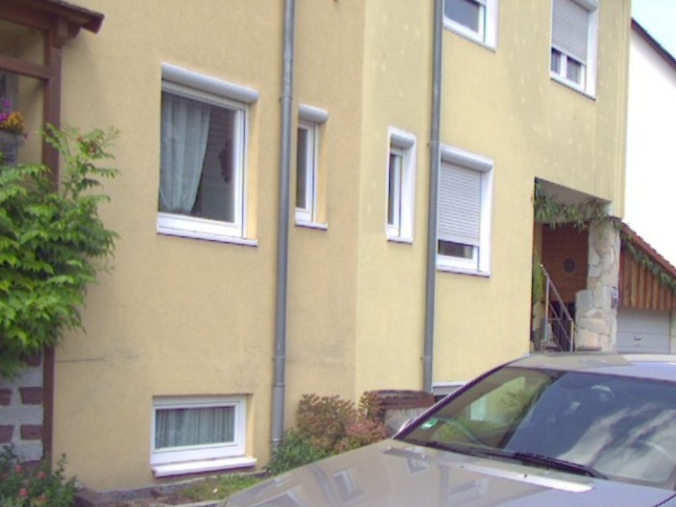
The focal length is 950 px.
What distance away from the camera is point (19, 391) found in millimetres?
6471

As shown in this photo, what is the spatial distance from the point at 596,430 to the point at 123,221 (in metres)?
4.01

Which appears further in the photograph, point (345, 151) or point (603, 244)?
point (603, 244)

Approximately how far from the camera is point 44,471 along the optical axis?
639cm

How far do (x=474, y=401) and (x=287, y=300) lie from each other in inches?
163

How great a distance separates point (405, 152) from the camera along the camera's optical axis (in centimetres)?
1077

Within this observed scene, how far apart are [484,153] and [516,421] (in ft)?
23.2

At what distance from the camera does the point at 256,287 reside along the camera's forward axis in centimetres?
868

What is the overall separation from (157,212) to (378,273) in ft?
9.89

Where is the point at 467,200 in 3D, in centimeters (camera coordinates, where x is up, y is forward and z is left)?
(60, 1185, -156)

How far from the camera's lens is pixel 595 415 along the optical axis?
5.27 metres

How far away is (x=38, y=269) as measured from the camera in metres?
6.31

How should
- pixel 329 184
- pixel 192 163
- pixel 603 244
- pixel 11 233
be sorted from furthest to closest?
pixel 603 244, pixel 329 184, pixel 192 163, pixel 11 233

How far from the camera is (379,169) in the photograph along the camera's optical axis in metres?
10.2

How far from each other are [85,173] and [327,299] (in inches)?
122

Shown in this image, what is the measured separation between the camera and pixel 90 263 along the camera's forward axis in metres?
7.18

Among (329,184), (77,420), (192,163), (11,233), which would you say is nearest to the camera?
(11,233)

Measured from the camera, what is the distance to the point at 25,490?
219 inches

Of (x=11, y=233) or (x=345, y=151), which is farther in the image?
(x=345, y=151)

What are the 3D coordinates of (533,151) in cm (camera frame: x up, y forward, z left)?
(129, 1298, -256)

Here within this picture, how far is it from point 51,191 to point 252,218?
240cm

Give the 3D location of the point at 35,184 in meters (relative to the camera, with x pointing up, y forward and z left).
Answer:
(0.48, 6.82, 2.20)

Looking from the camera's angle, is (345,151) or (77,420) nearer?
(77,420)
